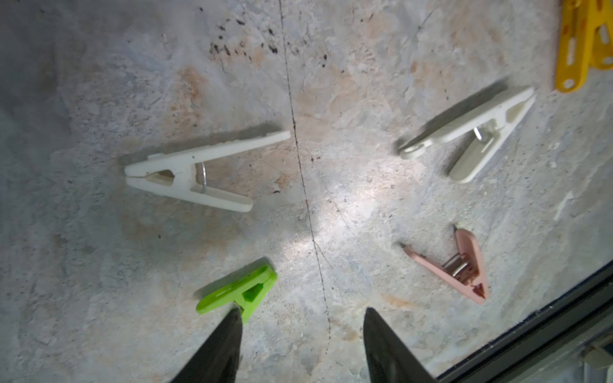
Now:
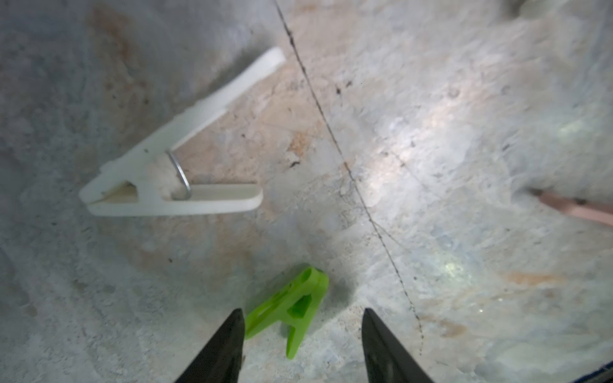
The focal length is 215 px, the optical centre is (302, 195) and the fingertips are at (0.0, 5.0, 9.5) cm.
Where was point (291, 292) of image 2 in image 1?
[249, 280]
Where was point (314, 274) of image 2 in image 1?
[268, 270]
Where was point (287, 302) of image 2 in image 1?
[243, 287]
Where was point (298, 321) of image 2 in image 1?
[247, 304]
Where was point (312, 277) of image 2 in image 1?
[266, 271]
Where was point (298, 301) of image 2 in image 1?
[253, 287]
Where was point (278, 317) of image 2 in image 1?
[232, 299]
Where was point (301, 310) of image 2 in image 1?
[251, 296]
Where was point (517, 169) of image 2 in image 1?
[395, 230]
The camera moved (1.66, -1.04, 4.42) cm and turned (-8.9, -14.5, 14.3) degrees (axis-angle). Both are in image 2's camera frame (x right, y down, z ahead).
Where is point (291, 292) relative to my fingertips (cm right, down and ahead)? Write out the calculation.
Match in image 1: (249, 280)
Lens distortion: small
Without the rotation = (249, 280) rotated by (8.9, 14.5, -14.3) degrees = (322, 245)
Parallax in y = 245 − 292 = -47 px
Pixels from centre = 245 − 195 = 50 px
Depth = (focal length × move down − pixels from centre × move ahead) ÷ parallax = (215 × (-1.04) − 50 × 4.42) ÷ (-47) = (-223.6 − 221) ÷ (-47) = -444.6 ÷ (-47) = 9.5 cm
Right of the camera ≈ -0.5 cm
Down from the camera ≈ 4.0 cm
From the fingertips = (right, down, depth) − fingertips = (-0.5, 4.0, 9.5) − (0.0, 5.0, 9.5) = (-0.5, -1.0, 0.0) cm
Between the fingers? yes
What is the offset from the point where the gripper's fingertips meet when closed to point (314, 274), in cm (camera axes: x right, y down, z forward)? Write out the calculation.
Match in image 1: (268, 270)
Lens distortion: small
Without the rotation = (268, 270) rotated by (8.9, 14.5, -14.3) degrees = (337, 234)
Parallax in y = 234 − 274 = -40 px
Pixels from centre = 234 − 195 = 39 px
Depth = (focal length × move down − pixels from centre × move ahead) ÷ parallax = (215 × (-1.04) − 39 × 4.42) ÷ (-40) = (-223.6 − 172.38) ÷ (-40) = -395.98 ÷ (-40) = 9.9 cm
Right of the camera ≈ 0.5 cm
Down from the camera ≈ 3.4 cm
From the fingertips = (right, down, depth) − fingertips = (0.5, 3.4, 9.9) − (0.0, 5.0, 9.5) = (0.5, -1.6, 0.4) cm
Between the fingers? maybe
